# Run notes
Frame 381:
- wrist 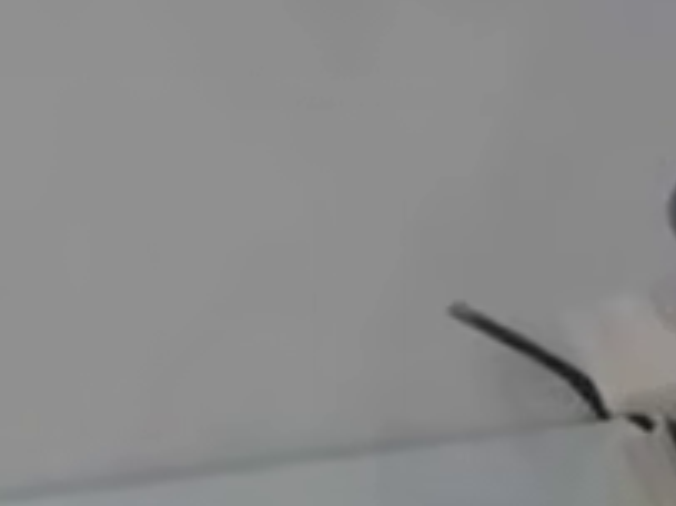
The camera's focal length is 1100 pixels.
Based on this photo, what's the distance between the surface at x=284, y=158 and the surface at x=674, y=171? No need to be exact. ~9 inches
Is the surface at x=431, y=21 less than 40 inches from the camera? yes
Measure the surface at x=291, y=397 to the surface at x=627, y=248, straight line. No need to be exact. ~9 inches
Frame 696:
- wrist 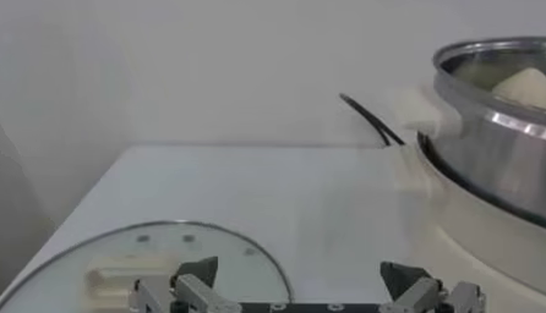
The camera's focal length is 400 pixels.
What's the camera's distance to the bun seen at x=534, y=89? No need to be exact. ~15 inches
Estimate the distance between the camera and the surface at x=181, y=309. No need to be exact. ~6 inches
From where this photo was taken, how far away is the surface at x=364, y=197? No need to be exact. ~23 inches
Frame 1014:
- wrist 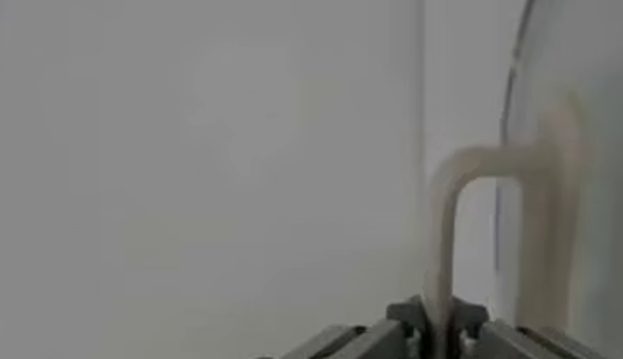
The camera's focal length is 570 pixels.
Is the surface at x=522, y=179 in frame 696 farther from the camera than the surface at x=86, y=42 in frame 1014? no
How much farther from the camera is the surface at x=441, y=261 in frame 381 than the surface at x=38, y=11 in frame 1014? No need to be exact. 7 inches
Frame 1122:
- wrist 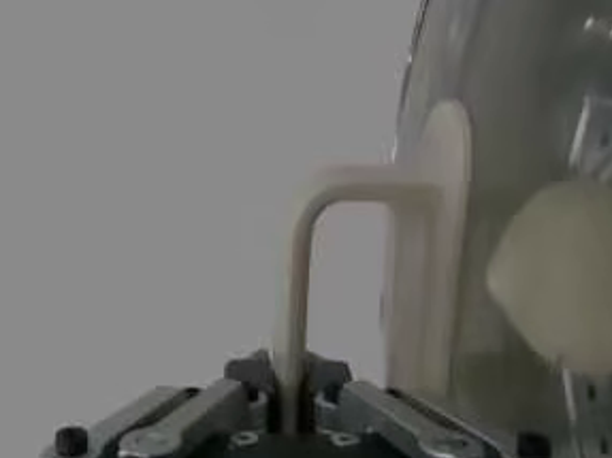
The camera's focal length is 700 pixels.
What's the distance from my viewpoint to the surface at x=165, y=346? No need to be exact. ~21 inches
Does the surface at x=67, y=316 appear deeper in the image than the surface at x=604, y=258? yes
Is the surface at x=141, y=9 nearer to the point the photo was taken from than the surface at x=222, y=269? yes
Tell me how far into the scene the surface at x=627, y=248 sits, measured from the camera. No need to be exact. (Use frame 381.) ~27 inches
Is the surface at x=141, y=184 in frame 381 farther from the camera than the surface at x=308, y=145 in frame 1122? yes
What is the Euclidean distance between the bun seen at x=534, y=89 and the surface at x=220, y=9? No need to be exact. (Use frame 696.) ~17 inches
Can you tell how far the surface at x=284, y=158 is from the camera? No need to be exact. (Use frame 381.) ~26 inches
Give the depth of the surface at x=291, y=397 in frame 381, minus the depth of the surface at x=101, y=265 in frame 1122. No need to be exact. 8 inches
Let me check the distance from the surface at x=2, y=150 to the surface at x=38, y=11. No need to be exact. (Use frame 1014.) ~5 inches
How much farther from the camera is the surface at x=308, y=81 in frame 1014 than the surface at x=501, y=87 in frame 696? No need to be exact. 5 inches
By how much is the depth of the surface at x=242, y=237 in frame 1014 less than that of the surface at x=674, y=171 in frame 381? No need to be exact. 4 inches
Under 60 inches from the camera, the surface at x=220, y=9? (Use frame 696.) yes
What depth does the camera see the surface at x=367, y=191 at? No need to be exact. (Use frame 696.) ~23 inches
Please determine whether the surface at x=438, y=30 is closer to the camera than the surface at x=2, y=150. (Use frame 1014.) yes
